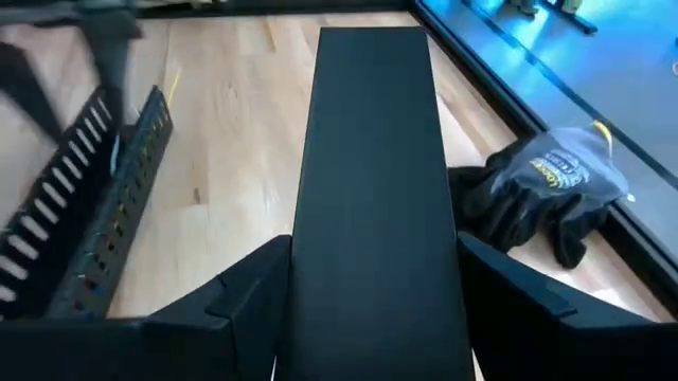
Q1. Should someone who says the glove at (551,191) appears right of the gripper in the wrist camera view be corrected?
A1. No.

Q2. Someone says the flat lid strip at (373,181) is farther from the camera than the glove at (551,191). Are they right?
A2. No.

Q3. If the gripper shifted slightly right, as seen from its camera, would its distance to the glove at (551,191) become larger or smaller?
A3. Smaller.

